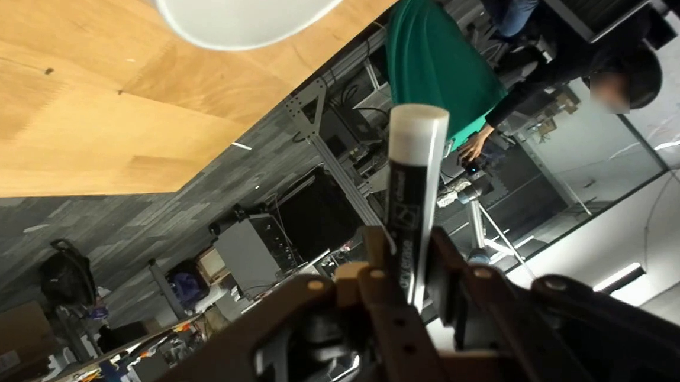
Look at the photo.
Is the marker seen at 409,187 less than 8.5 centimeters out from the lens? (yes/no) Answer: no
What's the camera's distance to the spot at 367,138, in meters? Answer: approximately 2.694 meters
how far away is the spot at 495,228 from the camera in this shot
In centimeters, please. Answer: approximately 500.3 centimeters
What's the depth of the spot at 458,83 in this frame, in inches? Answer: approximately 85.7 inches
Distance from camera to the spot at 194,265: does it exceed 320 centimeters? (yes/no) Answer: yes
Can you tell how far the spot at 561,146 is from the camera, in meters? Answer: approximately 5.109 meters
